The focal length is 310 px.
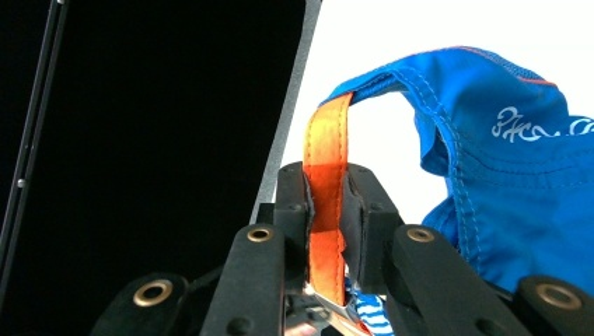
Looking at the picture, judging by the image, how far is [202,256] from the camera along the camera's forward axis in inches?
53.82

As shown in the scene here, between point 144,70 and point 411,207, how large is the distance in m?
1.035

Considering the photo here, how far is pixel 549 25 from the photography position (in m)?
0.331

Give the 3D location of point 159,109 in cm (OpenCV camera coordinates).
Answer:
(-51.3, -21.6, 113.4)

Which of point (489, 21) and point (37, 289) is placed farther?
point (37, 289)

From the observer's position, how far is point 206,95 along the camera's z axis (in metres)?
1.241

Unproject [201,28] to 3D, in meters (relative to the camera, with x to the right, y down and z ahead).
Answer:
(-0.364, -0.531, 1.157)

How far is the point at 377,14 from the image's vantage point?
0.512m

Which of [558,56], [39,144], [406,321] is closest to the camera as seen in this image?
[406,321]

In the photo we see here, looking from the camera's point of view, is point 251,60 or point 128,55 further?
point 251,60

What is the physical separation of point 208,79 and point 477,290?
4.232 ft

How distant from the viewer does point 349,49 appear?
1.797ft

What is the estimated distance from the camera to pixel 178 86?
1.164 m

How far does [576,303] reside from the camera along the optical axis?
0.177 ft

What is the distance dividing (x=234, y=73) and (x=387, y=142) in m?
0.980

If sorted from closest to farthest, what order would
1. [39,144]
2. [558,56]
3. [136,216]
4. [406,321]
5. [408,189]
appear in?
[406,321] < [558,56] < [408,189] < [39,144] < [136,216]

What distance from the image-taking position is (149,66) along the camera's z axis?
42.47 inches

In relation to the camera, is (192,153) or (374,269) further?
(192,153)

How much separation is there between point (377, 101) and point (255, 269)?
46.3 centimetres

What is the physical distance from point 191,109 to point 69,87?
0.398 metres

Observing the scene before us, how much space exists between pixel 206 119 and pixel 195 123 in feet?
0.164

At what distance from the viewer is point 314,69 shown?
0.610m

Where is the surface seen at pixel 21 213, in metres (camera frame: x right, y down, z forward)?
(-0.848, 0.142, 0.934)
